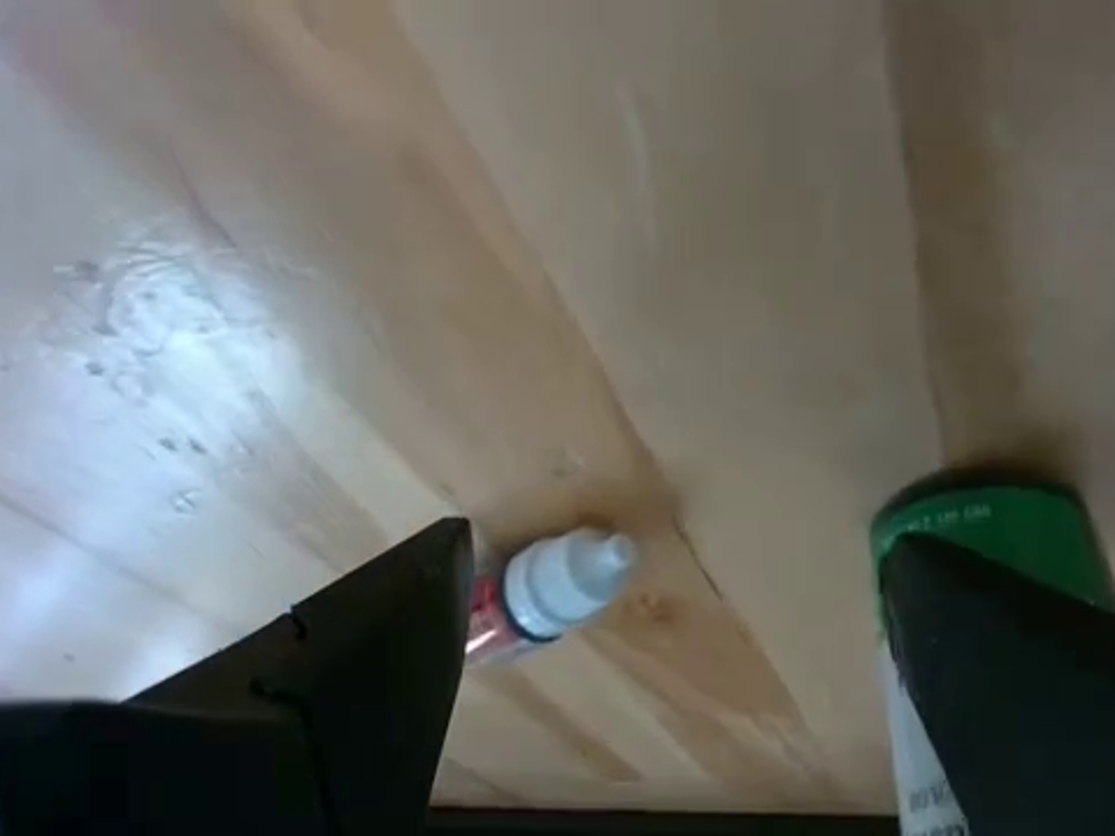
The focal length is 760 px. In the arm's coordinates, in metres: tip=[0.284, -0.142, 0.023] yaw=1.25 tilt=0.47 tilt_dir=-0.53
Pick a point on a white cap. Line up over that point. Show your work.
White cap: at (567, 577)
Spot straight below the gripper: (691, 463)
Offset right in the image ≈ -0.020 m
Offset up in the image ≈ -0.020 m
Image right, in the arm's axes = (cos(yaw), sin(yaw)) = (cos(1.25), sin(1.25)) = (0.315, 0.949)
Image up, in the arm's axes = (-sin(yaw), cos(yaw)) = (-0.949, 0.315)
Move = offset right × image right + offset up × image up = -0.020 × (0.315, 0.949) + (-0.020) × (-0.949, 0.315) = (0.013, -0.025) m
New position = tip + move = (0.284, -0.142) + (0.013, -0.025) = (0.297, -0.167) m
Distance to move = √(0.013² + (-0.025)²) = 0.028 m
Lined up before the move (within 0.02 m)? 0.028 ≥ 0.02, so no
